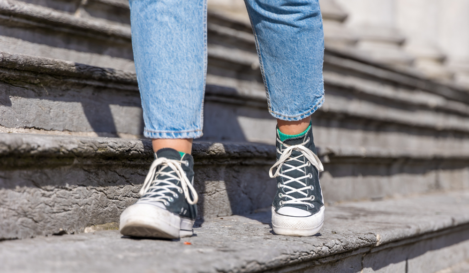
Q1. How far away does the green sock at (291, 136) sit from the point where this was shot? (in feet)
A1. Around 4.0 ft.

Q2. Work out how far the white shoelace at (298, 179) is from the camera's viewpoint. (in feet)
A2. 4.0 ft.

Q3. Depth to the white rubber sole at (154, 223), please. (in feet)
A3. About 3.4 ft.

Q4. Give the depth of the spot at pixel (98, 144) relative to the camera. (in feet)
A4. That's 3.8 ft.

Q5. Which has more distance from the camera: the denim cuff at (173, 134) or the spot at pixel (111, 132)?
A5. I think the spot at pixel (111, 132).

